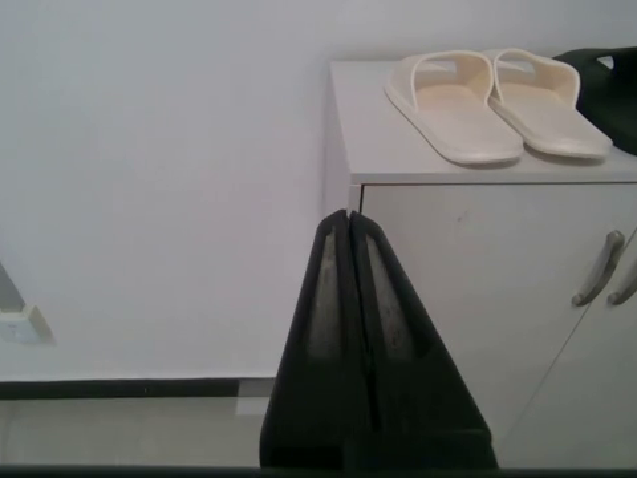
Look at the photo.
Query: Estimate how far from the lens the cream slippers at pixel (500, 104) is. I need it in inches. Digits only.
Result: 13.1
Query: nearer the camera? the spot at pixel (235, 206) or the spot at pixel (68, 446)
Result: spot at pixel (235, 206)
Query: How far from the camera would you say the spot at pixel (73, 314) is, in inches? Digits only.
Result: 26.5
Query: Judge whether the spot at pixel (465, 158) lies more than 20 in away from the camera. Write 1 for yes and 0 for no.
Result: 0
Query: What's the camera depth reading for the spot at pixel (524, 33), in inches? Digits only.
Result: 18.7
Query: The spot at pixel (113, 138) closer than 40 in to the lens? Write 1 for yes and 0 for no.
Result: 1
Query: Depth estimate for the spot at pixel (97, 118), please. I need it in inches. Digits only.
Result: 19.2
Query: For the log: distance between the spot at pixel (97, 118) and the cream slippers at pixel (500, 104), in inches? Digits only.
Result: 16.6
